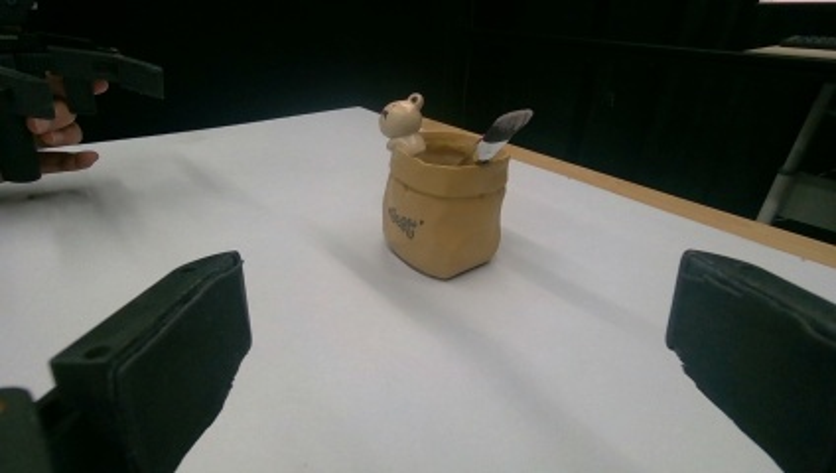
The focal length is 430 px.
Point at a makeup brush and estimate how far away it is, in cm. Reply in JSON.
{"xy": [509, 123], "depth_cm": 21.4}
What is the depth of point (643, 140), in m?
1.910
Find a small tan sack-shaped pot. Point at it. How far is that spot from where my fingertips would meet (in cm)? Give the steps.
Where the fingertips would meet: pixel (451, 261), depth ≈ 11.2 cm
Small tan sack-shaped pot: pixel (444, 192), depth ≈ 24.7 cm
Forward = object depth − fingertip depth = 24.7 − 11.2 = 13.5 cm
Right of the fingertips ≈ 0.7 cm
Down from the fingertips ≈ -3.2 cm
Straight-line distance = √(forward² + right² + down²) = √(13.5² + 0.7² + (-3.2)²) = 13.9 cm
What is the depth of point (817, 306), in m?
0.064
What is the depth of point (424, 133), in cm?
30.0
